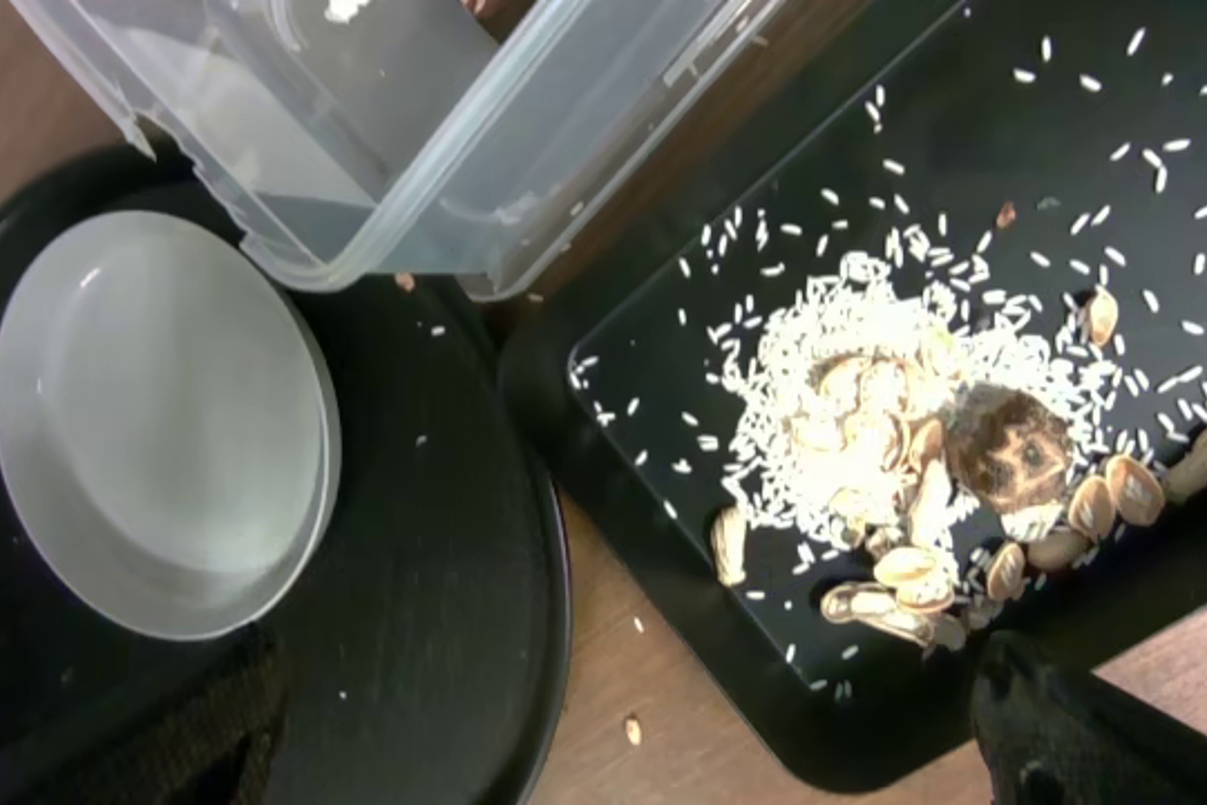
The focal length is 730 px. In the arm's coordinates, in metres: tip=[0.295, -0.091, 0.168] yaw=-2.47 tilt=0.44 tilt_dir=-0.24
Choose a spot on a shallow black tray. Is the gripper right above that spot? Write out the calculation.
Shallow black tray: at (993, 137)
Spot straight below the gripper: (760, 458)
Gap right in the picture ≈ 0.072 m
Gap up in the picture ≈ 0.106 m
Picture right, in the arm's axes = (cos(yaw), sin(yaw)) = (cos(-2.47), sin(-2.47)) = (-0.783, -0.622)
Picture up, in the arm's axes = (-sin(yaw), cos(yaw)) = (0.622, -0.783)
Move = gap right × picture right + gap up × picture up = 0.072 × (-0.783, -0.622) + 0.106 × (0.622, -0.783) = (0.010, -0.128) m
Goal = tip + move = (0.295, -0.091) + (0.010, -0.128) = (0.305, -0.219) m
Length of the move = √(0.010² + (-0.128)²) = 0.128 m
Lined up (within 0.02 m)? 0.128 ≥ 0.02, so no
